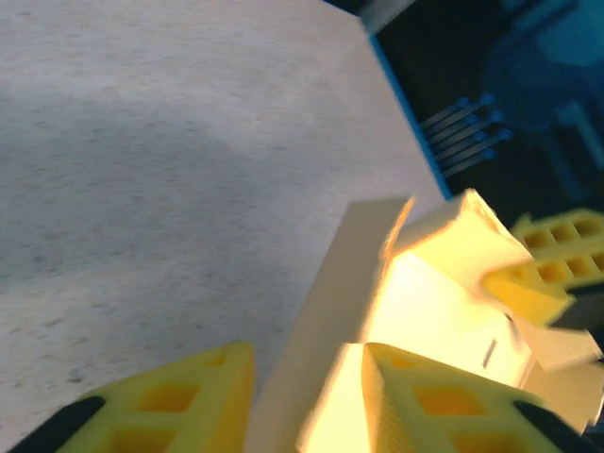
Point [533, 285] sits 0.18m from the camera.
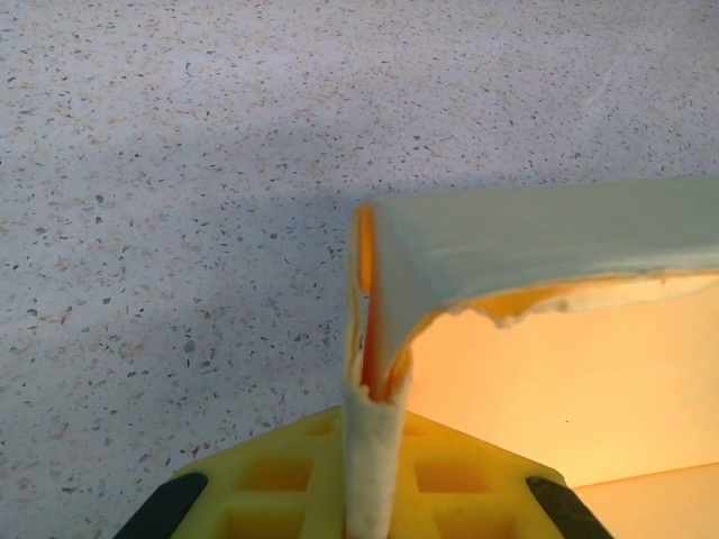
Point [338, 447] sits 0.07m from the camera.
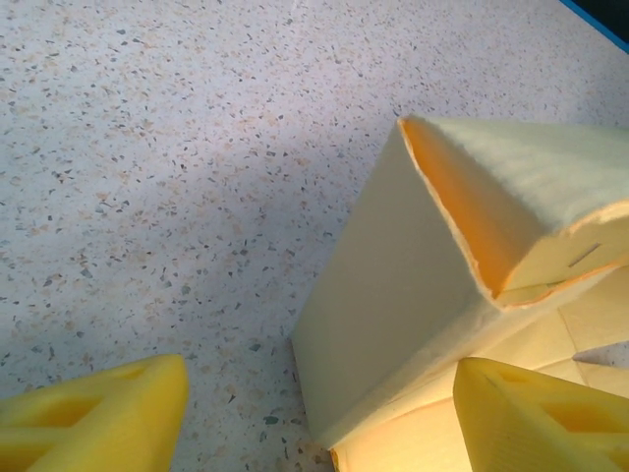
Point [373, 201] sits 0.09m from the camera.
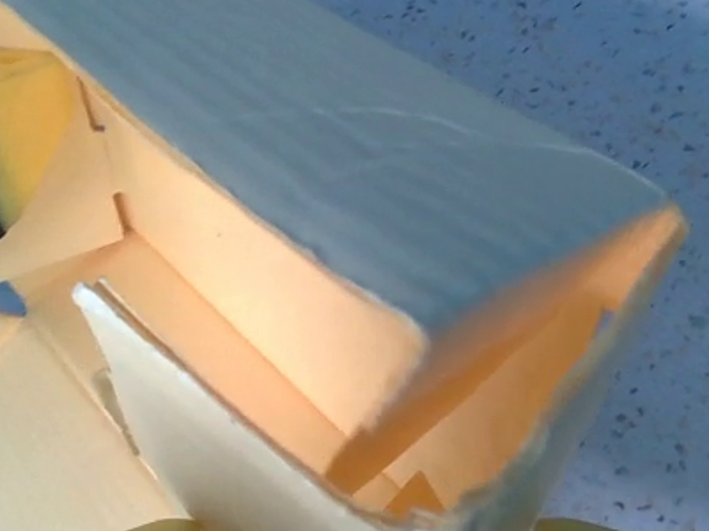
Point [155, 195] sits 0.18m from the camera.
